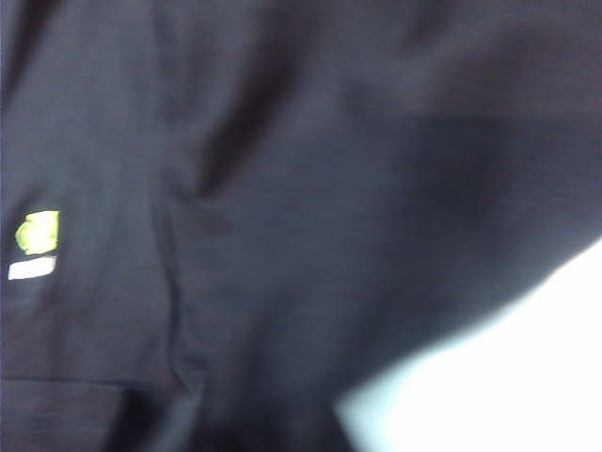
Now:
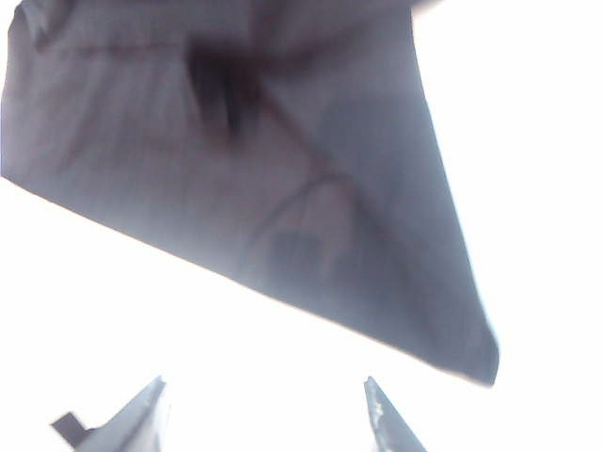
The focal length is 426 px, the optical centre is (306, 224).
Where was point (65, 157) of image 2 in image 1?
out of view
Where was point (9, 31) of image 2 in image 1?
out of view
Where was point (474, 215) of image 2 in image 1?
out of view
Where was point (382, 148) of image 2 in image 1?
out of view
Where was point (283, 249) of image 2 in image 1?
out of view
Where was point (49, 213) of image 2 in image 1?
out of view
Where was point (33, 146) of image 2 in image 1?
out of view
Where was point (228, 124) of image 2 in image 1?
out of view
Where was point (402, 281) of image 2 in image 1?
out of view
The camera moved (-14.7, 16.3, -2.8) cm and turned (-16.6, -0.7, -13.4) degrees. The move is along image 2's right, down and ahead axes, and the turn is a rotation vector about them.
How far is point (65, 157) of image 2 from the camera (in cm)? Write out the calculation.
Same point in image 1: out of view, so can't triangulate
Estimated depth ≈ 38.3 cm
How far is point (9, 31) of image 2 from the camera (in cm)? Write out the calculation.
Same point in image 1: out of view, so can't triangulate
Estimated depth ≈ 46.3 cm
